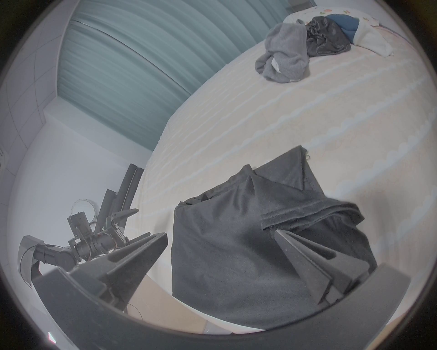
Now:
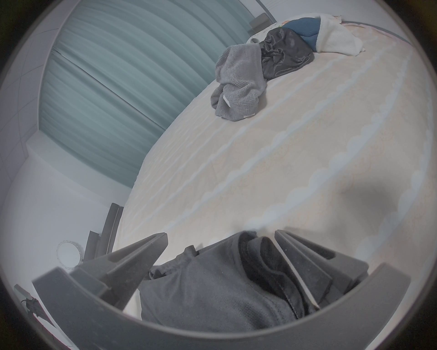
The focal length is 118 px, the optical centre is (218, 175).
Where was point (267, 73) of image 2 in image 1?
[310, 51]
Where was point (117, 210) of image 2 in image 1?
[134, 171]
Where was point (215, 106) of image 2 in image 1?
[260, 69]
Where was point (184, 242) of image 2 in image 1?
[234, 169]
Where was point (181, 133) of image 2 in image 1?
[218, 93]
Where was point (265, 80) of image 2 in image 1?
[308, 56]
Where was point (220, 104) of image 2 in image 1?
[269, 67]
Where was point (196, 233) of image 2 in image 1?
[249, 160]
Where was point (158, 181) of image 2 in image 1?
[194, 132]
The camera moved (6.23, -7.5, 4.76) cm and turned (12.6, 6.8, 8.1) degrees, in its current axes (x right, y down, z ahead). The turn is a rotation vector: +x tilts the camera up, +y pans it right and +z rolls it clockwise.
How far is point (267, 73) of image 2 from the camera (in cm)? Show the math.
In image 1: (310, 51)
Lens distortion: too large to triangulate
Depth by eye ≈ 22.6 cm
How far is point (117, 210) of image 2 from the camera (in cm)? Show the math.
In image 1: (134, 171)
Lens distortion: too large to triangulate
Depth by eye ≈ 175.9 cm
